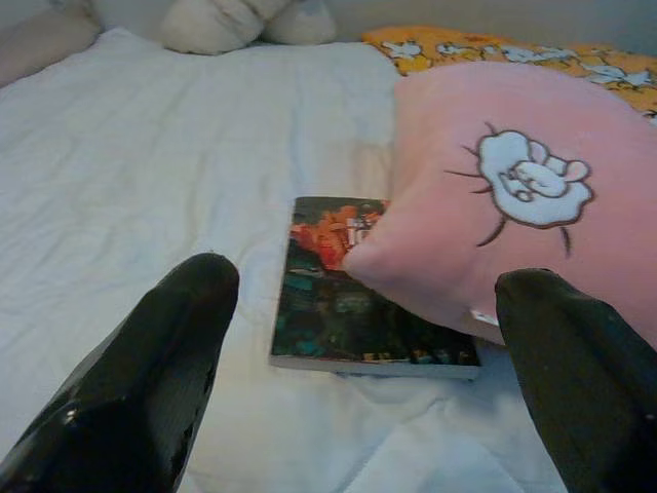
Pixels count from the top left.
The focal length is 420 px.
(1) Checking: how far is point (527, 195) from point (279, 397) in inches?
Solution: Roughly 7.5 inches.
(2) If I'm looking through this camera, how far away is point (256, 220) in inches?
Solution: That's 15.6 inches.
(3) Which object has the greater depth, point (87, 255) or point (279, 397)?
Solution: Point (87, 255) is further away.
(4) Find the distance between point (415, 451) and the camera. (Unit: inches)
Solution: About 9.6 inches.
(5) What is the depth value of point (527, 195) in inches?
Solution: 9.3 inches from the camera.
